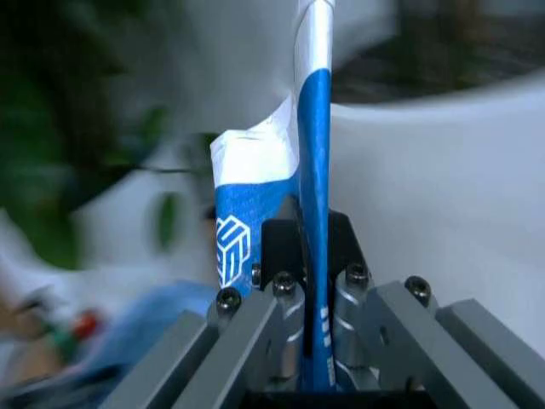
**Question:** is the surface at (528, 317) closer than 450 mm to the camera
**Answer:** Yes.

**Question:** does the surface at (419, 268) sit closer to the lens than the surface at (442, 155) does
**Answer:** No.

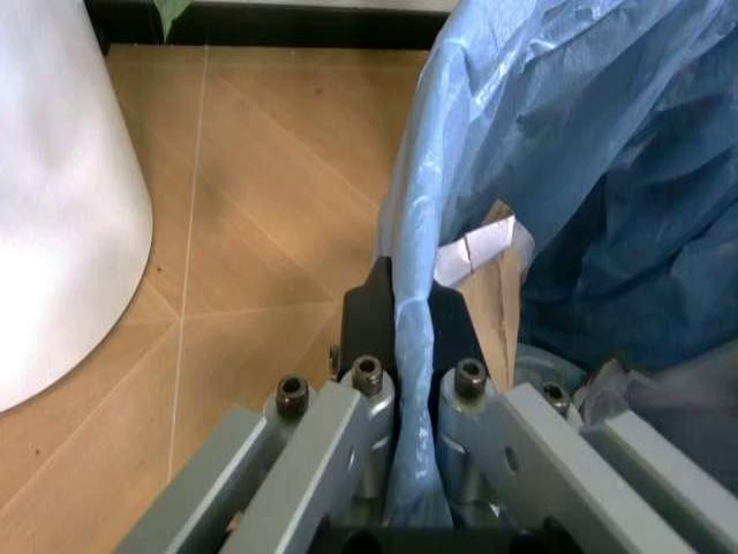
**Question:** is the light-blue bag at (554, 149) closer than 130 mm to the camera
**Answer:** No.

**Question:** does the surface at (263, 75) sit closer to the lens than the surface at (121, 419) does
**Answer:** No.

